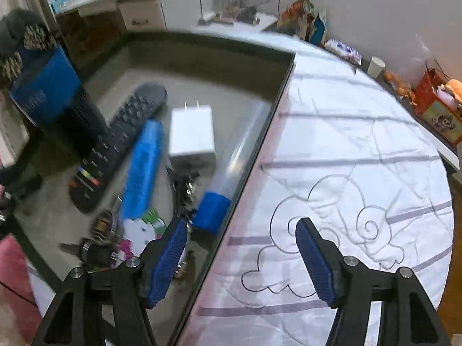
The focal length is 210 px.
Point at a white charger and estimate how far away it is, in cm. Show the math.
Location: (190, 127)
Edge pixels: (169, 137), (213, 134)
Size in the image = sqrt((213 - 169)^2 + (137 - 134)^2) = 44 px
Real size ≈ 3.1 cm
Distance from the camera = focal length * real size / size in the image = 210 * 3.1 / 44 = 14.8 cm
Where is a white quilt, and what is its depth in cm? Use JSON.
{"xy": [345, 159], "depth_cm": 16.4}
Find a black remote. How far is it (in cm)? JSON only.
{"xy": [96, 171], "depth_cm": 13.6}
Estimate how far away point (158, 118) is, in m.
0.18
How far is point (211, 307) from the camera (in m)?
0.11
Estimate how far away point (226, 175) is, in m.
0.13
